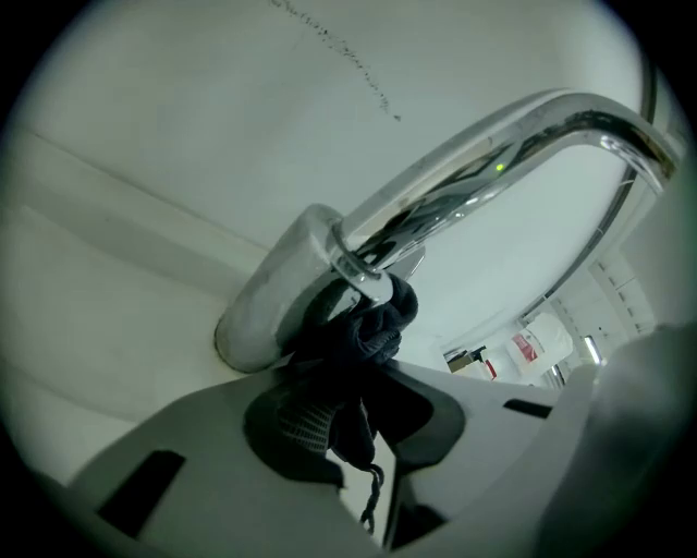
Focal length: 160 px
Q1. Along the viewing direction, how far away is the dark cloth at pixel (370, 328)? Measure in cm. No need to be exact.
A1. About 9 cm from the camera.

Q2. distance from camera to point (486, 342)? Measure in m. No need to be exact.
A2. 1.76 m from the camera.

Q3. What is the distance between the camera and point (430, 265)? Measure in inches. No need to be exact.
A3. It's about 8 in away.

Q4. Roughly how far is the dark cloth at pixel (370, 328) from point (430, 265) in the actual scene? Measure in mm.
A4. About 148 mm.

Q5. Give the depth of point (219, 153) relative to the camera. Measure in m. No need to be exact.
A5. 0.10 m from the camera.

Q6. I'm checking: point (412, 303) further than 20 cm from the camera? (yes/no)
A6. No.

